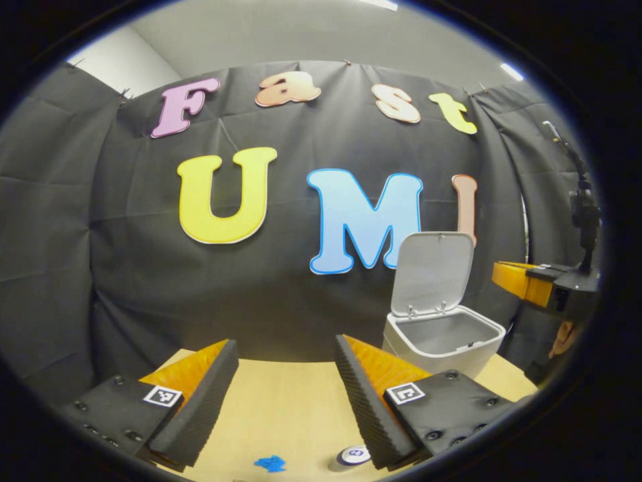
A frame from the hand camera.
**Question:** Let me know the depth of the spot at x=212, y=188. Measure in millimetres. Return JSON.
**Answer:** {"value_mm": 590}

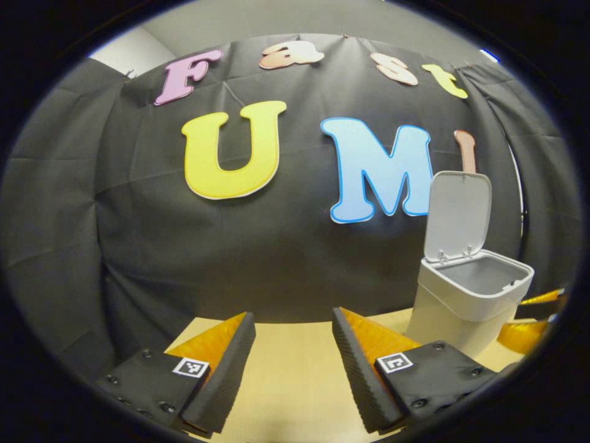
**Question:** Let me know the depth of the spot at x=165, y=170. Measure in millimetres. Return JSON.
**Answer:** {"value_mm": 522}

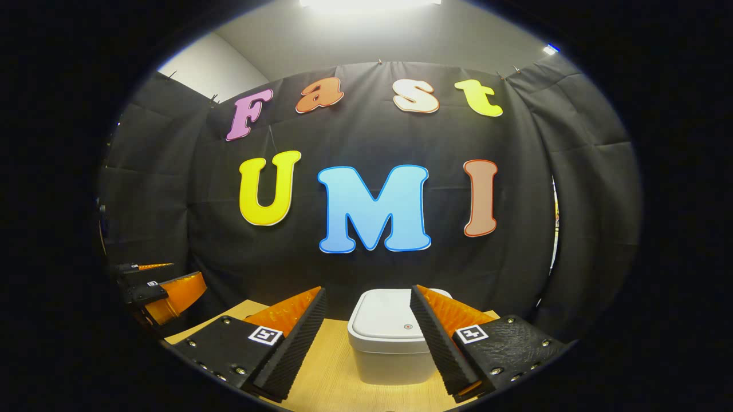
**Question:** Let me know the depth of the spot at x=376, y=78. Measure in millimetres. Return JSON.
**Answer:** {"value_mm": 601}

